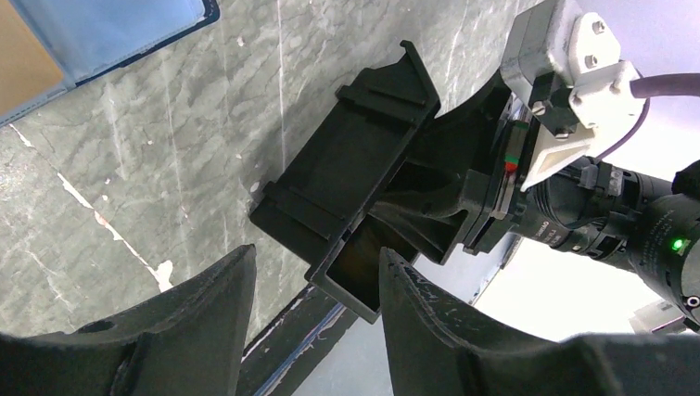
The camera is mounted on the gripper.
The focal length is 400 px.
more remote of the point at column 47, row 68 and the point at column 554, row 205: The point at column 554, row 205
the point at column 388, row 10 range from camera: 308 mm
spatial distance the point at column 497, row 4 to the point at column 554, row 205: 297 mm
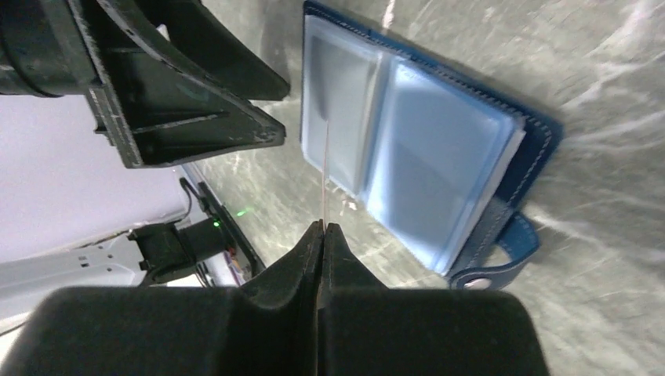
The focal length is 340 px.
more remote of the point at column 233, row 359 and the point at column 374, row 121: The point at column 374, row 121
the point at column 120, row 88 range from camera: 171 mm
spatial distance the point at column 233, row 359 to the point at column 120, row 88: 182 mm
